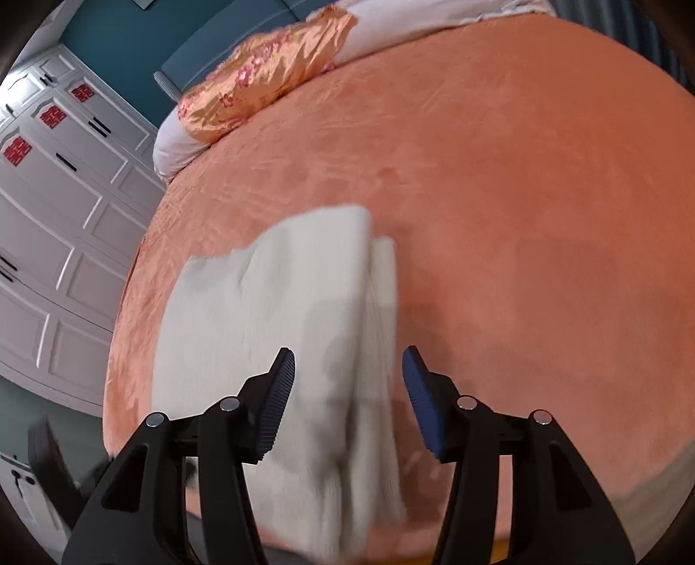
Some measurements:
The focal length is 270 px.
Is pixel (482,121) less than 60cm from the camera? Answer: yes
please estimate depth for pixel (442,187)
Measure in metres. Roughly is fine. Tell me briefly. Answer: The estimated depth of pixel (442,187) from the camera is 0.22m.
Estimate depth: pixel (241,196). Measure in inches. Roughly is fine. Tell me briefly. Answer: The distance between the lens and pixel (241,196) is 17in.
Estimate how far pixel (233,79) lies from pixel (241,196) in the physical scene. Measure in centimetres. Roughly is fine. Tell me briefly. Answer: Between pixel (241,196) and pixel (233,79), the distance is 58cm.
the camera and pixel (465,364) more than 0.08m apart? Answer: yes
